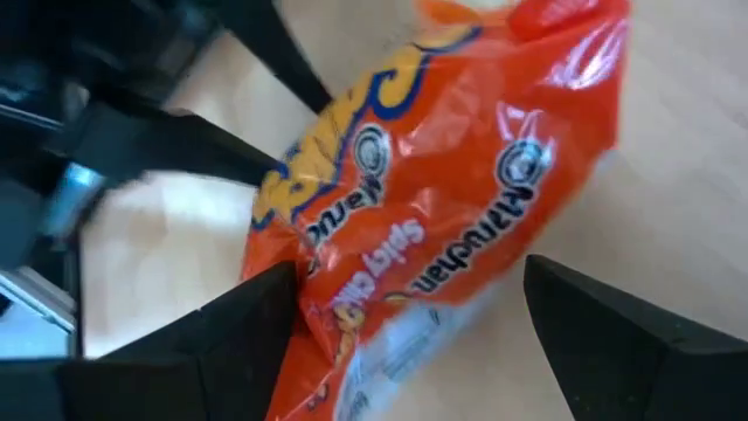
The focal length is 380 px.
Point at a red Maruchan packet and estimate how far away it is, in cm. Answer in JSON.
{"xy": [418, 186], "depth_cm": 8.8}
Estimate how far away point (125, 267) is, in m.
0.278
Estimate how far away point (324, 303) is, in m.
0.097
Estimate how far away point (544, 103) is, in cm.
7.8
